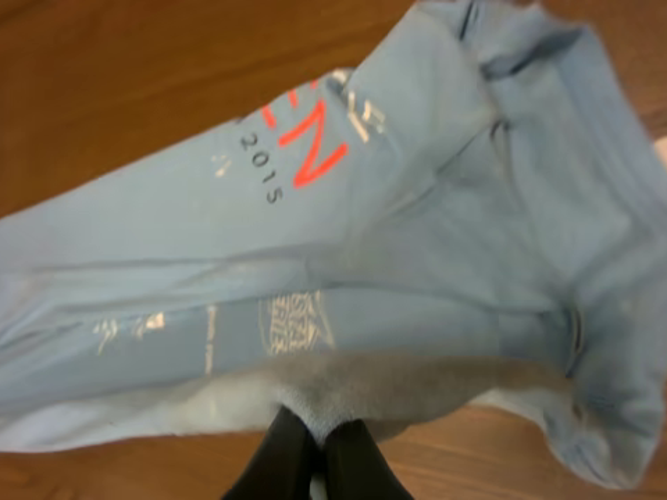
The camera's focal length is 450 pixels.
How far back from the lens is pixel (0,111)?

About 542 mm

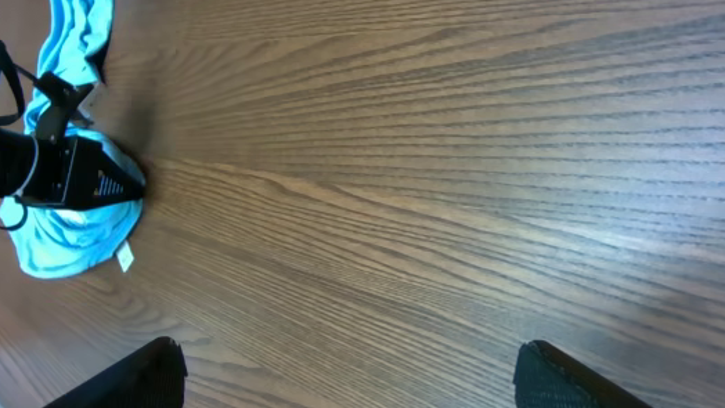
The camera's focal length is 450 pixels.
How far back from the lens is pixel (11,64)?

About 373 mm

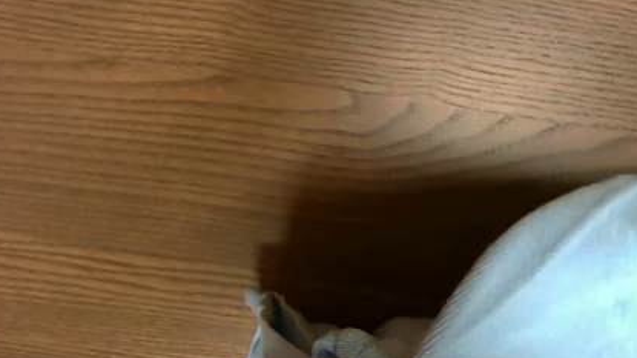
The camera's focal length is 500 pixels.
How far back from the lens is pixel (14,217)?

About 345 mm

